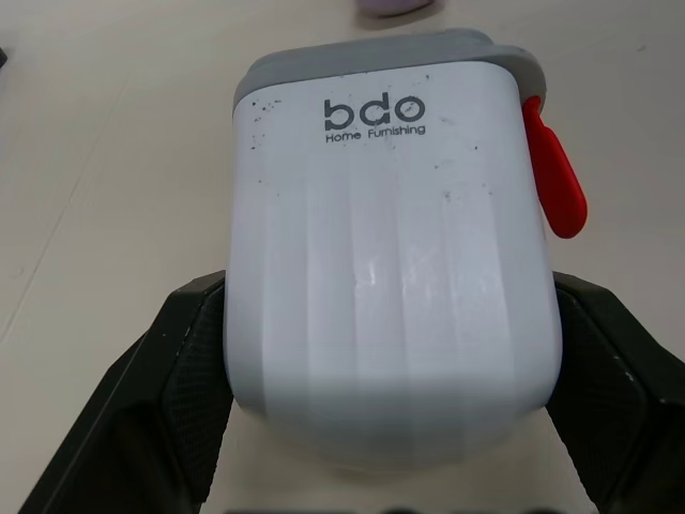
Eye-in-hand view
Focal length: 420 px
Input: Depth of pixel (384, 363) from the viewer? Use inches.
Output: 2.6 in
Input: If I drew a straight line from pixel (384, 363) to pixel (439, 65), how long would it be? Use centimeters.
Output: 5.8 cm
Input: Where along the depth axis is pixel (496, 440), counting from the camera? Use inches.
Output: 2.7 in
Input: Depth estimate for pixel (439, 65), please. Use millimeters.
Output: 82 mm
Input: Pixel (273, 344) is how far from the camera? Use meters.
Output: 0.067 m
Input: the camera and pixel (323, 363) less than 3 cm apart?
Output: no
